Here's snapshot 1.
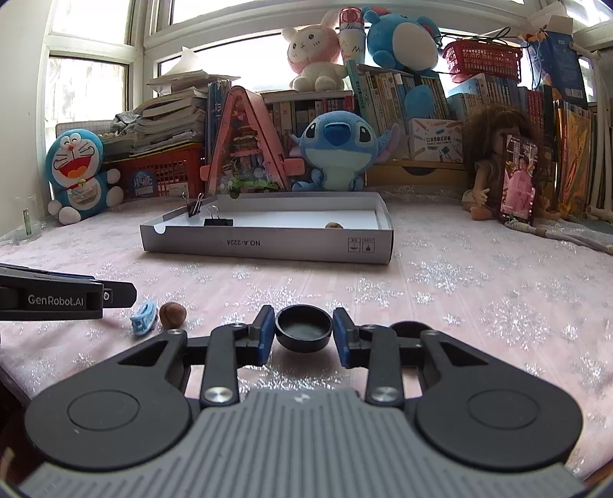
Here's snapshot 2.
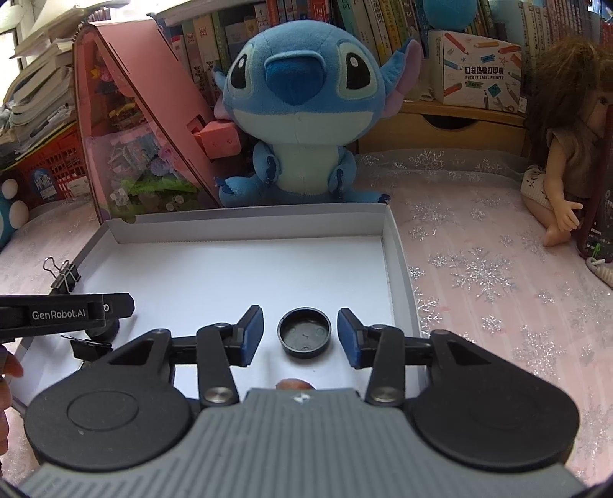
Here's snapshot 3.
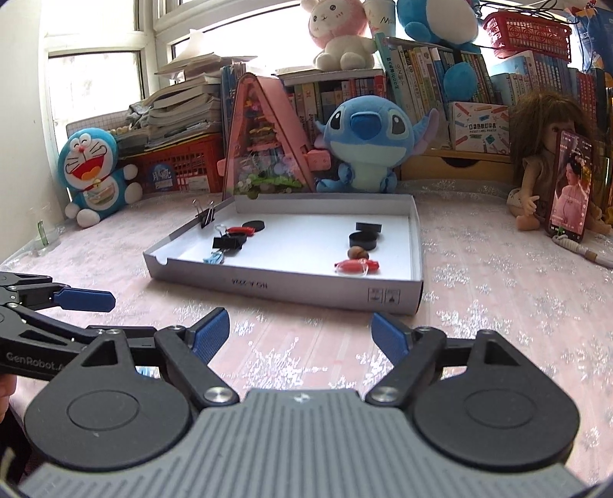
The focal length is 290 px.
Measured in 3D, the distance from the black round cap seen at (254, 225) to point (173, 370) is 360 millimeters.
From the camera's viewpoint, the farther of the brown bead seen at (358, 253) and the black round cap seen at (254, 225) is the black round cap.
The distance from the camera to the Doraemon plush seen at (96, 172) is 554 millimeters.
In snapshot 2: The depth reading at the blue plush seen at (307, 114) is 209 millimeters.
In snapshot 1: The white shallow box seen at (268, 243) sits 293 millimeters from the camera.
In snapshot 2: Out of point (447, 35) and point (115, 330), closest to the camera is point (115, 330).
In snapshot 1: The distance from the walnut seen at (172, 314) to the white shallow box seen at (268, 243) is 135 millimeters.
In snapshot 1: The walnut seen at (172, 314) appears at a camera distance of 181 millimeters.
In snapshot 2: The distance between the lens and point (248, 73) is 201 millimeters.
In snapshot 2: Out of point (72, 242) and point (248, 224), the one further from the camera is point (72, 242).
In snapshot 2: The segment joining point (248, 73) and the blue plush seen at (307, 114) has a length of 62 millimeters.
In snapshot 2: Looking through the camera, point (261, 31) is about 284 millimeters away.
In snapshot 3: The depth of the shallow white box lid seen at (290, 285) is 247 millimeters.
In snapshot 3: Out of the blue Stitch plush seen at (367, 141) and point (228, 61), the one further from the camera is point (228, 61).
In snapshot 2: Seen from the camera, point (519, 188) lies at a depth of 283 millimeters.
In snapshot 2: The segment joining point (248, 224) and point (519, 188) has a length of 331 millimeters.
